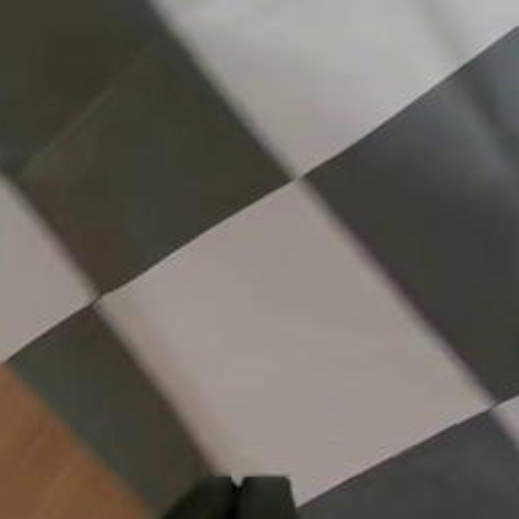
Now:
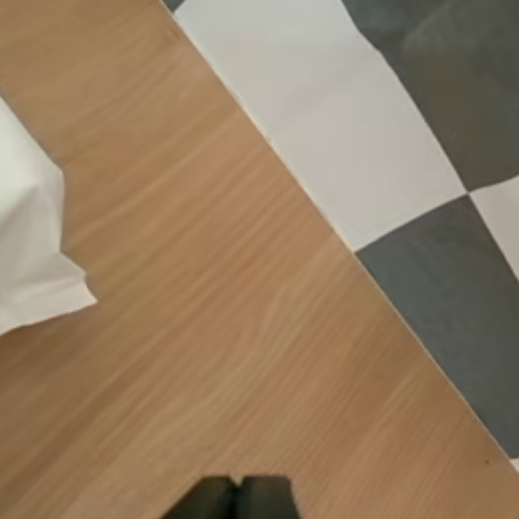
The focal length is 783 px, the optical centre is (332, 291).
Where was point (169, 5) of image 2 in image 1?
out of view
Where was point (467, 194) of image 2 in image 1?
[92, 302]
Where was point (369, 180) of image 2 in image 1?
[5, 295]
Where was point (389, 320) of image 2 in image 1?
[39, 423]
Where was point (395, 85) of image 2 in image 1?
[19, 210]
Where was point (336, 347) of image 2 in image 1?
out of view
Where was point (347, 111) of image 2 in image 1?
out of view
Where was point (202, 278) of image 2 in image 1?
out of view
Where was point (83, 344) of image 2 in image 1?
out of view
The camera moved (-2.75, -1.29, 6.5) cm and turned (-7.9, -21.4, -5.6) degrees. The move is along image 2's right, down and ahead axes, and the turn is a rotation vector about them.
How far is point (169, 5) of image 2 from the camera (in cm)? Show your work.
Same point in image 1: out of view, so can't triangulate
Depth by eye ≈ 39.5 cm
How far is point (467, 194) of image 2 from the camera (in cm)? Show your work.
Same point in image 1: (92, 302)
Lens distortion: small
With the camera's turn undone = (92, 302) rotated by (7.9, 21.4, 5.6) degrees = (396, 186)
Disparity in x = 396 − 467 = -71 px
Pixels from centre = 396 − 332 = 64 px
Depth = (focal length × move right − pixels from centre × move ahead) ÷ disparity = (783 × (-2.75) − 64 × 6.5) ÷ (-71) = (-2153.25 − 416) ÷ (-71) = -2569.25 ÷ (-71) = 36.2 cm
